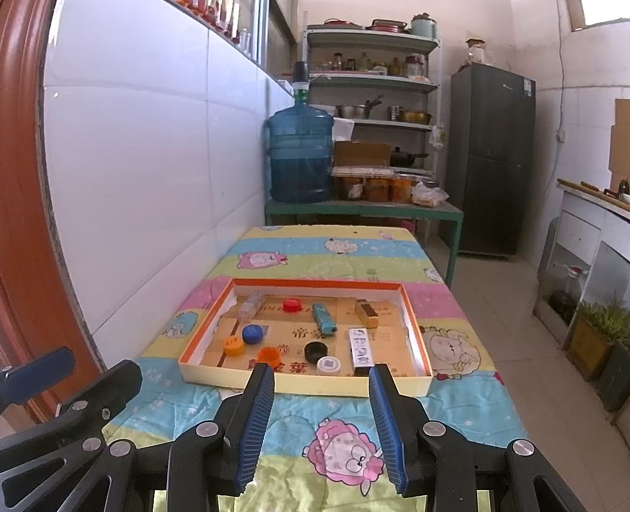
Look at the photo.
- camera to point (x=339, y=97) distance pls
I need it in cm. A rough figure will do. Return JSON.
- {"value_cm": 224}
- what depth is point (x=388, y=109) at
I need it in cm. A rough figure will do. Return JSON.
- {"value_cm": 221}
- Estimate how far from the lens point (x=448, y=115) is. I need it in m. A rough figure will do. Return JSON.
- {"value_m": 2.03}
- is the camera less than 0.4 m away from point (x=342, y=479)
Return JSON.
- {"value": true}
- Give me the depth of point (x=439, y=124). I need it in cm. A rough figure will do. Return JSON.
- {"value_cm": 197}
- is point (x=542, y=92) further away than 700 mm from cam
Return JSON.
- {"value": true}
